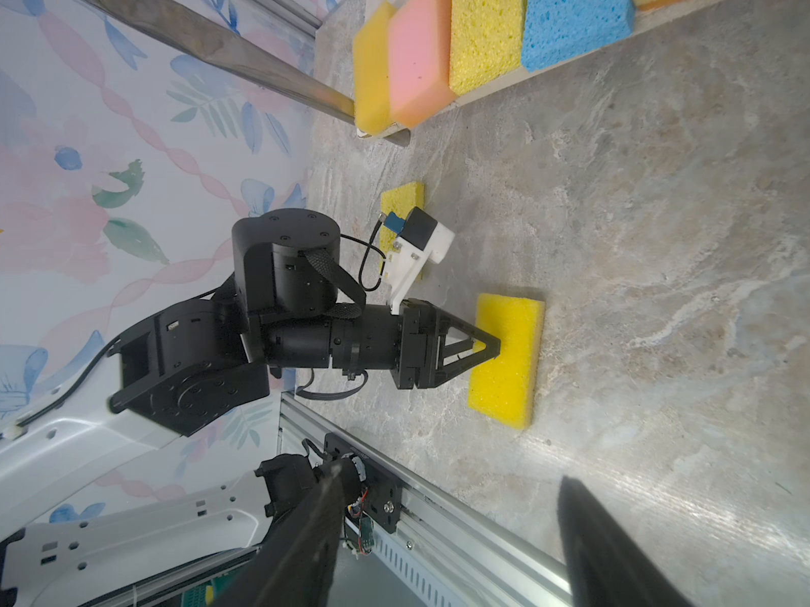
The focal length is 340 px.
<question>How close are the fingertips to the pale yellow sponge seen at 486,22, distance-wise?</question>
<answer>Close to 13 inches.</answer>
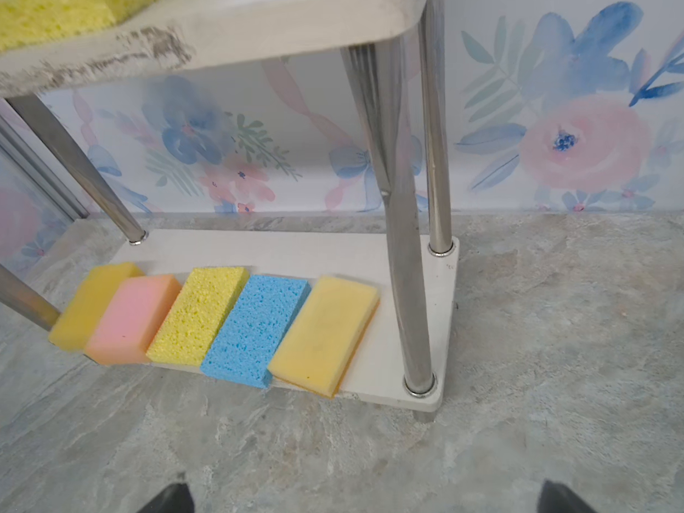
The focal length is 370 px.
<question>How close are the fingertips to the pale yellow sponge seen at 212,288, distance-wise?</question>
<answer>Close to 16 inches.</answer>
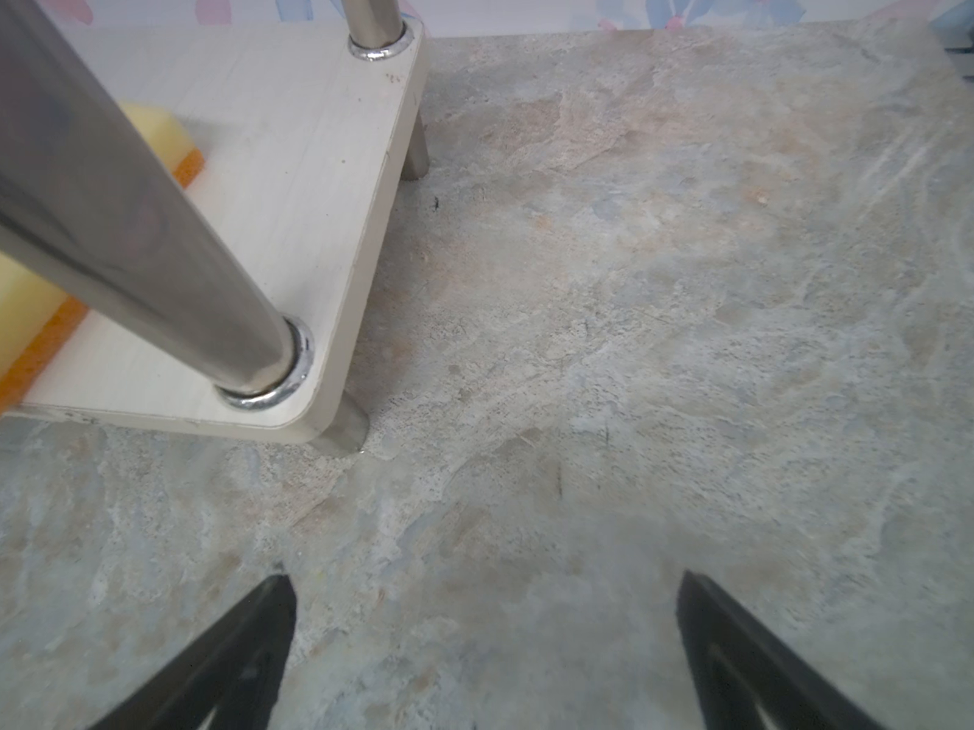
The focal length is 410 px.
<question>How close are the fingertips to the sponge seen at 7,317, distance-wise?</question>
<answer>Close to 6 inches.</answer>
